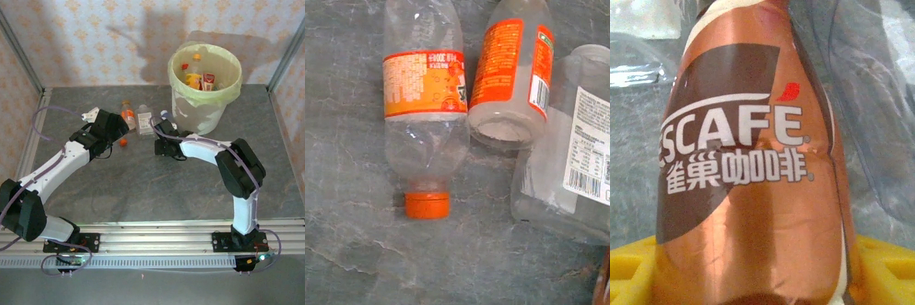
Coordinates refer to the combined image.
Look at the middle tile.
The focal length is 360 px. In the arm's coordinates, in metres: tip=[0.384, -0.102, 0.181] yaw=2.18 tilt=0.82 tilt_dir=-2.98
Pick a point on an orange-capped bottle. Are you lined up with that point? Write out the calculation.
Orange-capped bottle: at (424, 120)
Going straight down, the gripper lands at: (348, 248)
Offset right in the picture ≈ 0.036 m
Offset up in the picture ≈ 0.080 m
Picture right, in the arm's axes = (cos(yaw), sin(yaw)) = (cos(2.18), sin(2.18)) = (-0.572, 0.820)
Picture up, in the arm's axes = (-sin(yaw), cos(yaw)) = (-0.820, -0.572)
Move = offset right × picture right + offset up × picture up = 0.036 × (-0.572, 0.820) + 0.080 × (-0.820, -0.572) = (-0.086, -0.016) m
Goal = tip + move = (0.384, -0.102) + (-0.086, -0.016) = (0.298, -0.118) m
Length of the move = √((-0.086)² + (-0.016)²) = 0.087 m
Lined up (within 0.02 m)? 0.087 ≥ 0.02, so no
